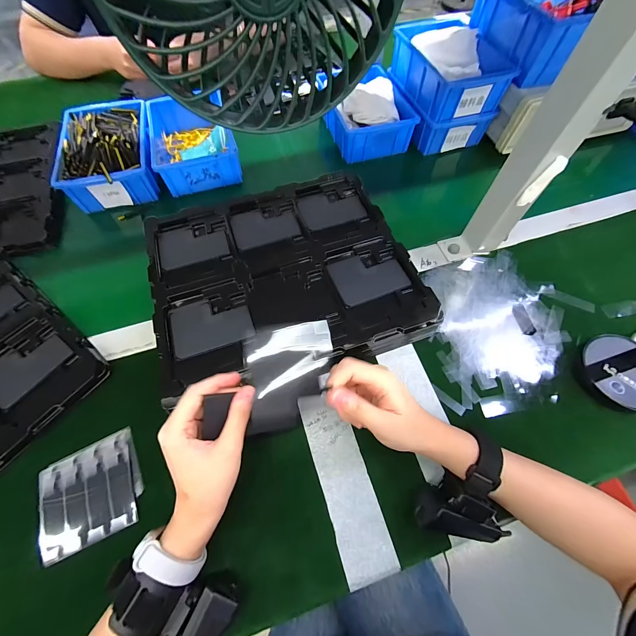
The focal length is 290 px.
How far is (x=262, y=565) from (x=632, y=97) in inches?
36.42

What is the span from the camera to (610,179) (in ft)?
2.08

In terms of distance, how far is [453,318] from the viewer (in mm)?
398

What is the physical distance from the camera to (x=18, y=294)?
413mm

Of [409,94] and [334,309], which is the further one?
[409,94]

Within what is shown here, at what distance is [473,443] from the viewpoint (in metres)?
0.27

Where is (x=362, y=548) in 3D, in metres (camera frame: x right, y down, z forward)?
(0.043, 0.224, 0.287)

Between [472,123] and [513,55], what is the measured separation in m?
0.10

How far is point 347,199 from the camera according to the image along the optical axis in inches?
17.40

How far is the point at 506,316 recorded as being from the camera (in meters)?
0.40

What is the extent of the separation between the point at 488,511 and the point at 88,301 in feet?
1.80

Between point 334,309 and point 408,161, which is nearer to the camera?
point 334,309

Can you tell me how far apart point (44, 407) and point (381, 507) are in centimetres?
39.2

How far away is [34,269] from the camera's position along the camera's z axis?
434 mm

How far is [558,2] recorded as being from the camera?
528 mm

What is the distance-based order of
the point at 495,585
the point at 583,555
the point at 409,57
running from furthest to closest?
the point at 495,585
the point at 409,57
the point at 583,555

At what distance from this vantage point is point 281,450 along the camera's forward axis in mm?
323

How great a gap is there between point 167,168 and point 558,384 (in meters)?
0.62

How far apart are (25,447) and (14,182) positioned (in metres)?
0.48

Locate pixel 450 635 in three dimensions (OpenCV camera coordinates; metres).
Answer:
(0.169, 0.405, 0.377)

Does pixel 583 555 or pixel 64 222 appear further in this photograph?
pixel 64 222

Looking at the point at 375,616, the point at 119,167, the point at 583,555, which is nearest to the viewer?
the point at 583,555

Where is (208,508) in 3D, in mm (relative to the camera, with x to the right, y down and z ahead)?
(-90, 156, 242)
